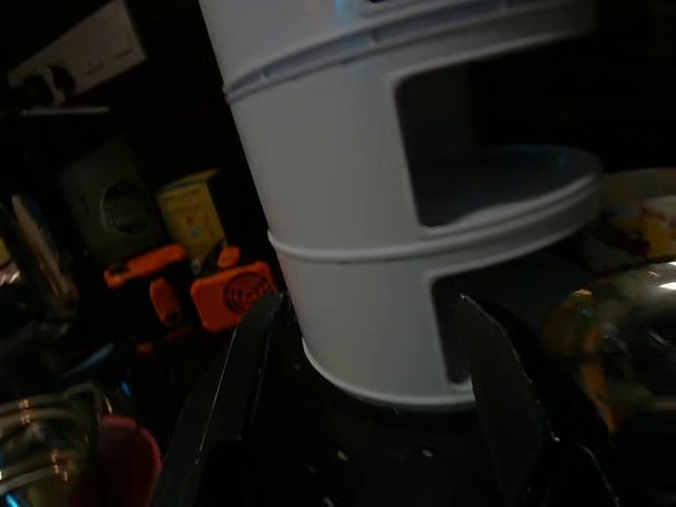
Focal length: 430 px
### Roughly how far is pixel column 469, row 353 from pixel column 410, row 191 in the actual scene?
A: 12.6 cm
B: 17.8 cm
A: 12.6 cm

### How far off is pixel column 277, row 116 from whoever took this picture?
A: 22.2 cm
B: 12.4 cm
A: 22.2 cm

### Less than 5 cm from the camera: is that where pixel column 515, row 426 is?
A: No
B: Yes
A: No

